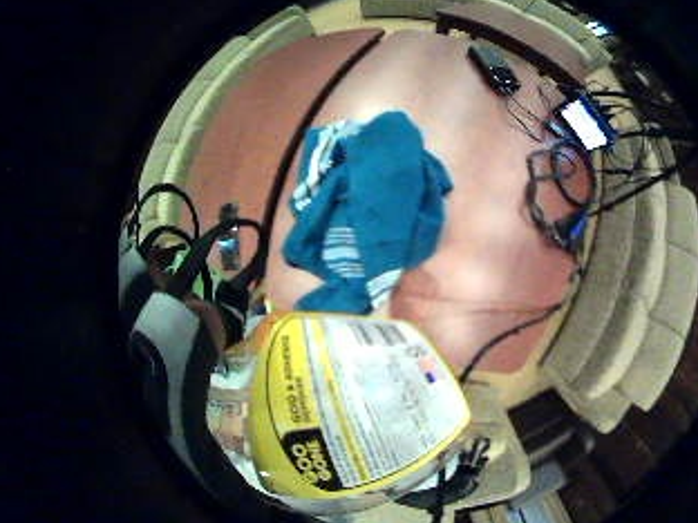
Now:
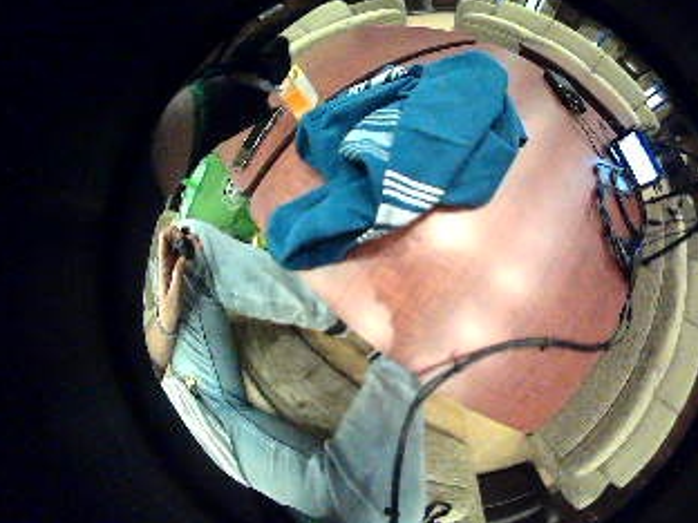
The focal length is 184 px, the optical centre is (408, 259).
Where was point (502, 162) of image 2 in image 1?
[433, 232]
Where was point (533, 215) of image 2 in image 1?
[472, 247]
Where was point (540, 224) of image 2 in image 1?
[478, 251]
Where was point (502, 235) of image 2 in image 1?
[451, 272]
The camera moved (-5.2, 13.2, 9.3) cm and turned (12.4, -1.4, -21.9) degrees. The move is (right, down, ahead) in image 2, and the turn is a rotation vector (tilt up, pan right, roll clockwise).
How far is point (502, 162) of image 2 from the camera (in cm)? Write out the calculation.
Match in image 1: (433, 232)
Lens distortion: too large to triangulate
Depth ≈ 15.7 cm
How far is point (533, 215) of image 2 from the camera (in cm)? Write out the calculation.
Match in image 1: (472, 247)
Lens distortion: too large to triangulate
Depth ≈ 18.1 cm
